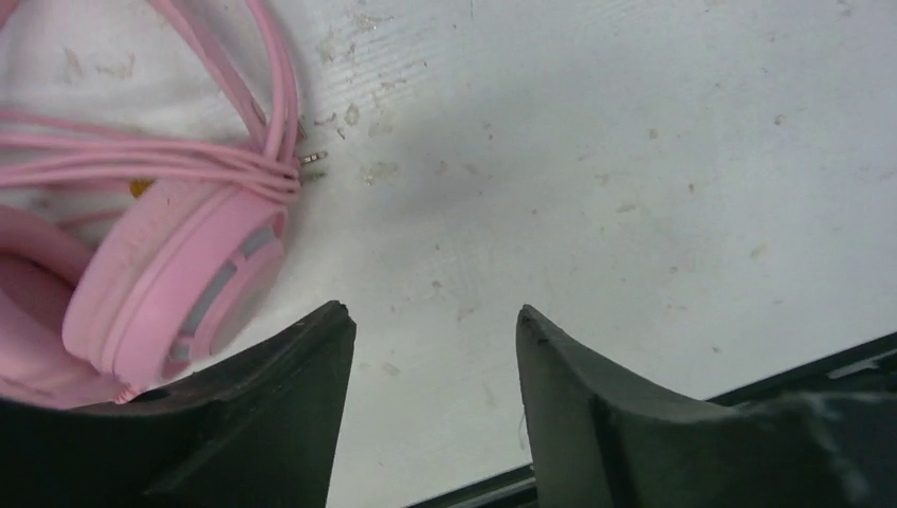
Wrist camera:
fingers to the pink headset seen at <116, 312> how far 12.9 centimeters
